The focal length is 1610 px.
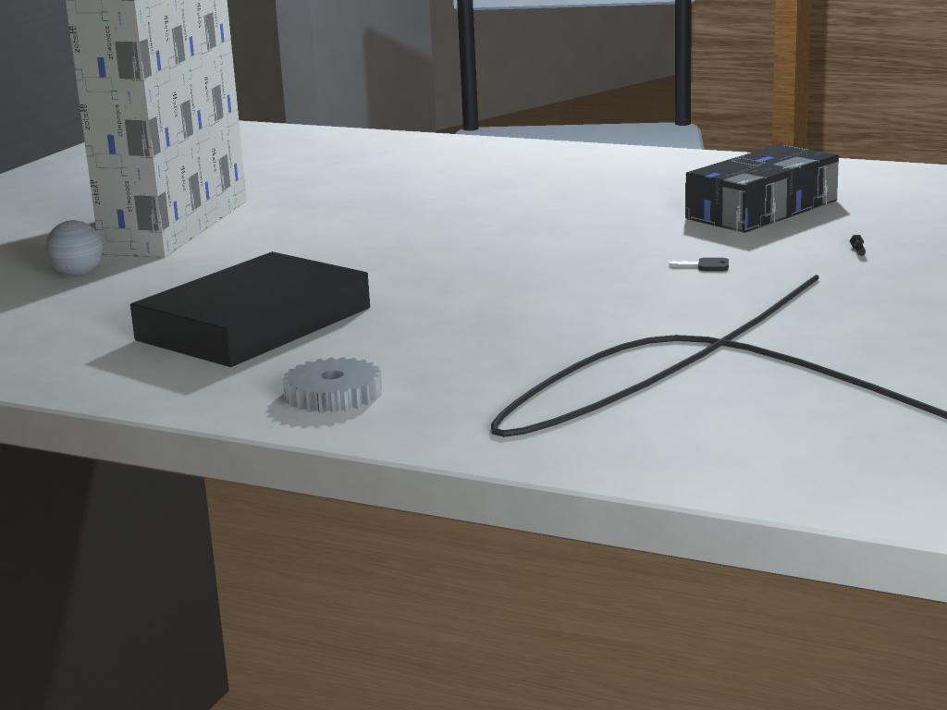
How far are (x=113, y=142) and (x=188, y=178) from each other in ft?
0.25

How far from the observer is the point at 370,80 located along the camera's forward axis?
11.927 feet

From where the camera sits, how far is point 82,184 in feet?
4.94

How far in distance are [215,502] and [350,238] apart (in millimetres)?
1344

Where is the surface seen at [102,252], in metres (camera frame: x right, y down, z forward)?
(-0.286, -0.079, 1.241)

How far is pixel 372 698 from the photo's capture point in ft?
6.64

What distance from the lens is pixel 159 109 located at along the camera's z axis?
125.2 centimetres

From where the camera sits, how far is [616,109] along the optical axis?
200.39 inches

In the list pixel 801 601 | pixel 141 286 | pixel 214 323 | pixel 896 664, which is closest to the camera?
pixel 214 323

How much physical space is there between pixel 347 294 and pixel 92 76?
11.48 inches

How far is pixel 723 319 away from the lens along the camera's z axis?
108.7cm

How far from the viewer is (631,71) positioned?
541.2cm

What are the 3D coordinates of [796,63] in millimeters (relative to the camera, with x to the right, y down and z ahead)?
(544, -491, 2710)

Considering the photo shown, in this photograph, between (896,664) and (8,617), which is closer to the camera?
(8,617)

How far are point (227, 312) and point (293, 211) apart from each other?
1.112ft

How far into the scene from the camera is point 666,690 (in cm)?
201.2

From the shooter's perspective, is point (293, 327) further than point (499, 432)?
Yes

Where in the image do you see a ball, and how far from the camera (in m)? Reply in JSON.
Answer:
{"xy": [74, 248], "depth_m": 1.217}
